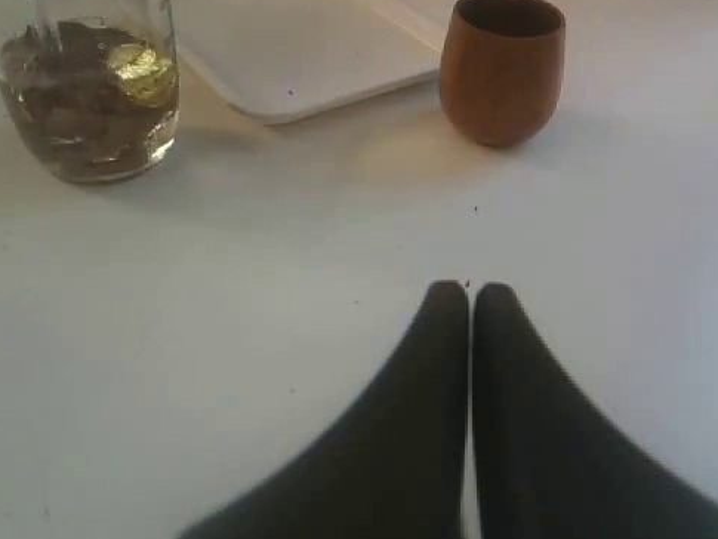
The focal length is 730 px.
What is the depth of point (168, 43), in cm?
37.0
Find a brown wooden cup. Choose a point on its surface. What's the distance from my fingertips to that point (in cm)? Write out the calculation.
Where the fingertips would meet: pixel (472, 367), depth ~ 12.0 cm
Brown wooden cup: pixel (502, 57), depth ~ 39.8 cm
Ahead = object depth - fingertip depth = 39.8 - 12.0 = 27.8 cm
Right of the fingertips ~ 2.0 cm
Down from the fingertips ~ -9.1 cm
Total distance = sqrt(ahead**2 + right**2 + down**2) = sqrt(27.8**2 + 2.0**2 + (-9.1)**2) = 29.3 cm
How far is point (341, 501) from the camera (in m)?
0.06
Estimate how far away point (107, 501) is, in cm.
24.8
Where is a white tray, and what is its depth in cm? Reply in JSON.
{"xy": [292, 39], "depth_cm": 53.2}
